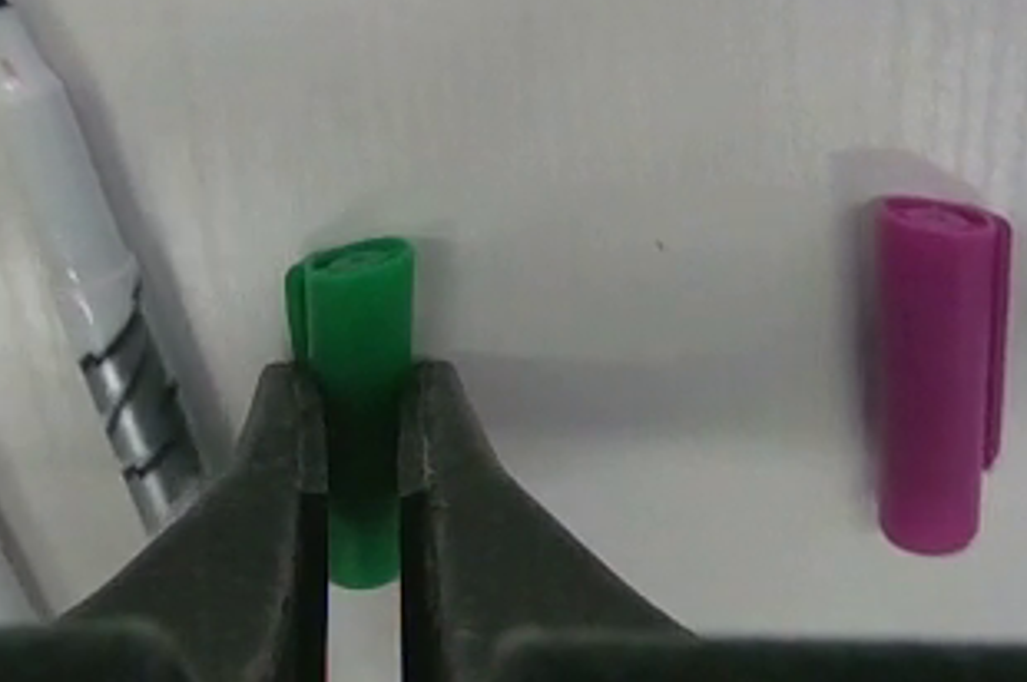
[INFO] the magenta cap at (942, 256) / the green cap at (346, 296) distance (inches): 2
